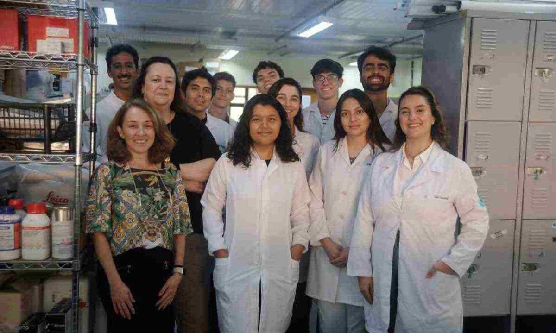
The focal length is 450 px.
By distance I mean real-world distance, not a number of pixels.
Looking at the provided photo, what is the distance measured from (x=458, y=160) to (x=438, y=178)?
0.48ft

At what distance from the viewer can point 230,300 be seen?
7.38 feet

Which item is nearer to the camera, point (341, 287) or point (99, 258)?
point (99, 258)

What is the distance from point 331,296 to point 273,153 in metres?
0.84

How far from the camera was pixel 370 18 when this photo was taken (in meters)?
7.77

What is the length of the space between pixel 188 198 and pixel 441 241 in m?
1.31

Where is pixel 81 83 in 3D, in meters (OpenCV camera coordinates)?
(-0.89, -0.38, 2.04)

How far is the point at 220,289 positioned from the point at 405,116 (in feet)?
4.20

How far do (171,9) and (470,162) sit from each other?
5.89m

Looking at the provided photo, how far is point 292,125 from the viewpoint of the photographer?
285 cm

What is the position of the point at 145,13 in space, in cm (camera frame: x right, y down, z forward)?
(-224, -260, 761)

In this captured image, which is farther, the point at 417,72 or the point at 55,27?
the point at 417,72

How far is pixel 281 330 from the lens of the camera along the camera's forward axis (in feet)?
7.50

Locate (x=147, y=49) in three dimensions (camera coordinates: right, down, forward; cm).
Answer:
(-320, -287, 1102)

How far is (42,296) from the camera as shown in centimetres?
230

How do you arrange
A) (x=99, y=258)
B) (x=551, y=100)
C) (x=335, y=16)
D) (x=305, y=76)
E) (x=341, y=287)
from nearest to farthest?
(x=99, y=258) < (x=341, y=287) < (x=551, y=100) < (x=335, y=16) < (x=305, y=76)

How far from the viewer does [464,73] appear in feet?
9.21

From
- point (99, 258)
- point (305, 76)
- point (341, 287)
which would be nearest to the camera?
point (99, 258)

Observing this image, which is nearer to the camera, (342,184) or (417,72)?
(342,184)

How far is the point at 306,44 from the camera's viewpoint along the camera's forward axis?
34.7 feet

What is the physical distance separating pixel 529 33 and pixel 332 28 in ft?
20.3

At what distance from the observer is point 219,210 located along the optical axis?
2.33 metres

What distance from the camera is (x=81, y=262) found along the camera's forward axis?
7.02 ft
